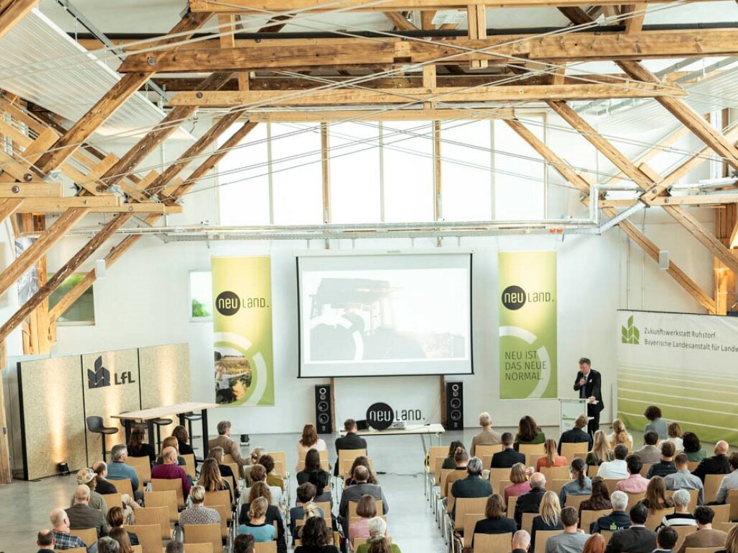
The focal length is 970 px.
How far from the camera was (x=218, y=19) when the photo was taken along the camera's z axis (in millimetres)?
7666

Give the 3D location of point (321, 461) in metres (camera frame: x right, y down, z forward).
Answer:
(-0.49, 1.92, 10.05)

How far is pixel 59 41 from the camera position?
6.39 meters

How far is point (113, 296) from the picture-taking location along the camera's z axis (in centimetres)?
1472

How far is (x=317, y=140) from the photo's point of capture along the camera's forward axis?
14494 mm

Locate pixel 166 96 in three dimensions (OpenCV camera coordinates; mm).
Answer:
(-2351, -2085, 11293)

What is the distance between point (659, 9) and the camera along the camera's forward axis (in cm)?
741

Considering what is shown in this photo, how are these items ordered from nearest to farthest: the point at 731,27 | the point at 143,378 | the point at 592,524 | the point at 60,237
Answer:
1. the point at 592,524
2. the point at 731,27
3. the point at 60,237
4. the point at 143,378

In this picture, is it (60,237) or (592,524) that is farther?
(60,237)

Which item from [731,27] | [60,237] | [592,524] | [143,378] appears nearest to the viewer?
[592,524]

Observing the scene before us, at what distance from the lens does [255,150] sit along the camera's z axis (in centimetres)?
1453

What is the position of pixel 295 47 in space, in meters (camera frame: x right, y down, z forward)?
(-0.56, -1.73, 7.33)

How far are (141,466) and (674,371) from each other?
7478mm

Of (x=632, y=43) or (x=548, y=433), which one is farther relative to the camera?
(x=548, y=433)

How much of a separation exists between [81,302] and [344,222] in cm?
425

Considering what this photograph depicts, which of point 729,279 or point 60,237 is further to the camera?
point 729,279

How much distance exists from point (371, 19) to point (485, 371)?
688cm

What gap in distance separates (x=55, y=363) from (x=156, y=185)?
8.84 ft

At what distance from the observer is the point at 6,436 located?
12.2 metres

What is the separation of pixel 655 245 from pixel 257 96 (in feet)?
25.8

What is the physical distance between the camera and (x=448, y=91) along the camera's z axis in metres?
8.39

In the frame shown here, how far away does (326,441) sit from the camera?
1426 cm

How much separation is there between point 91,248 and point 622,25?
767cm
